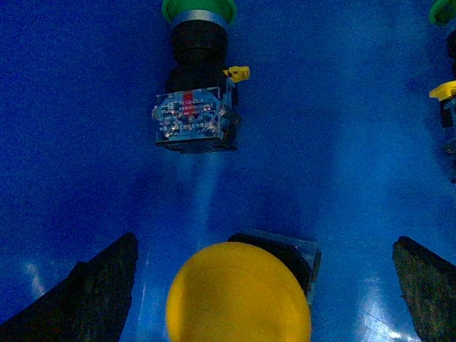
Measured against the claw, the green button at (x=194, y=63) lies left.
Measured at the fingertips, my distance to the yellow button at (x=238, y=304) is three centimetres.
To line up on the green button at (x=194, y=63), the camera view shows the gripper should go up.
